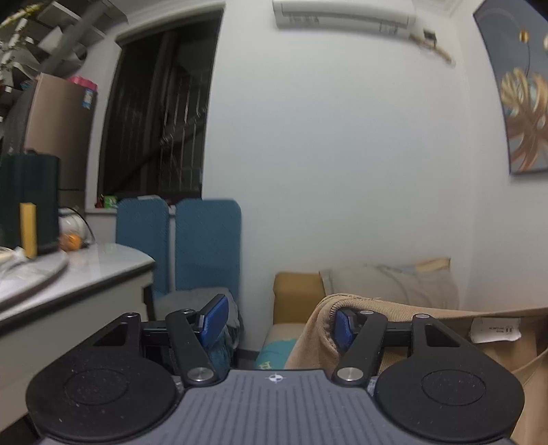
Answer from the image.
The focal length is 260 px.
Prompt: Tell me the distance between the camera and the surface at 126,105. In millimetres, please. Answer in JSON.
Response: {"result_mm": 1464}

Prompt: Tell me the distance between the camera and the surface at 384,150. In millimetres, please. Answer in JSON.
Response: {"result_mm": 1150}

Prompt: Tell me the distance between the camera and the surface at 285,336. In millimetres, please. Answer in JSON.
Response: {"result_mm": 987}

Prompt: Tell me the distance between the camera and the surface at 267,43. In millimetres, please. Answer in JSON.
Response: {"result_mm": 1169}

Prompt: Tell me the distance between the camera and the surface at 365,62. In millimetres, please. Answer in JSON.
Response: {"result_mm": 1084}

